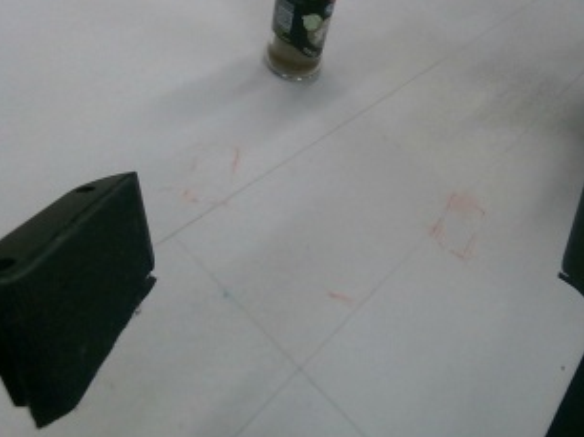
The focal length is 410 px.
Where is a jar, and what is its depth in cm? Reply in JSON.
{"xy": [302, 35], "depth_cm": 26.0}
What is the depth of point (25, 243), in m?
0.061
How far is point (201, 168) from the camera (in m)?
0.233
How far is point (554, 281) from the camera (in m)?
0.253
